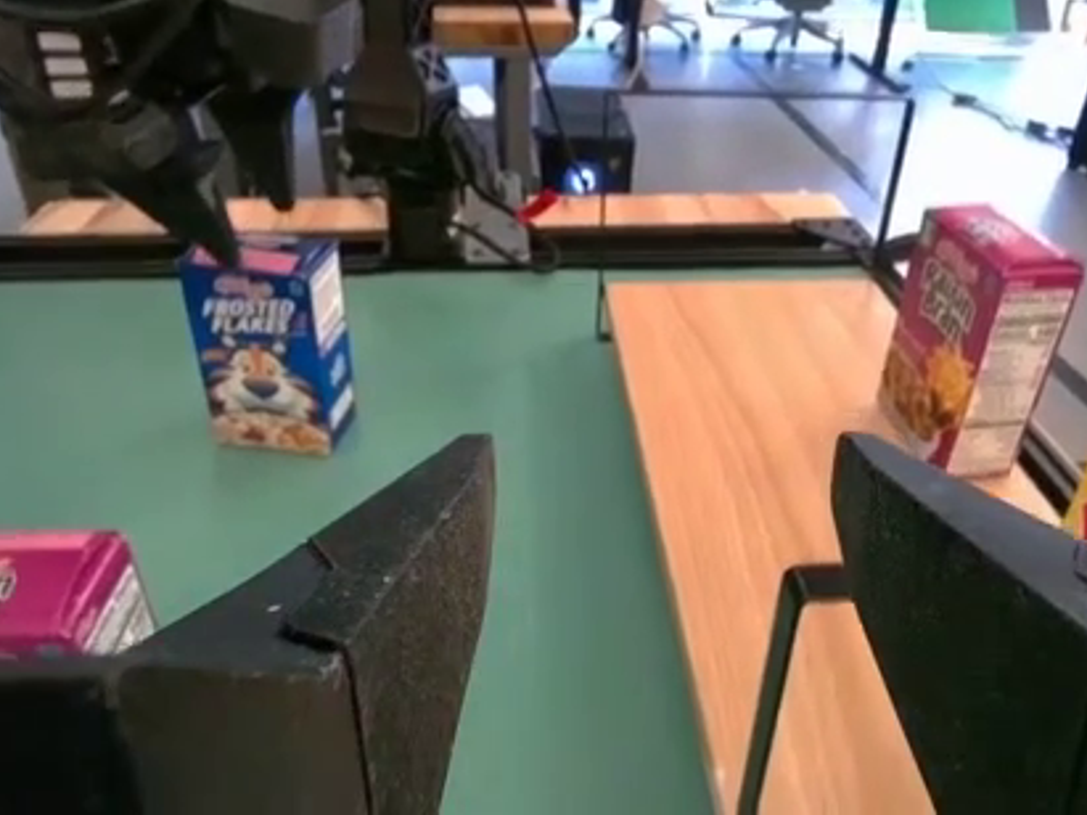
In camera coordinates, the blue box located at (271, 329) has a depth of 461 mm.
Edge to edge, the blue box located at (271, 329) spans 81 mm.
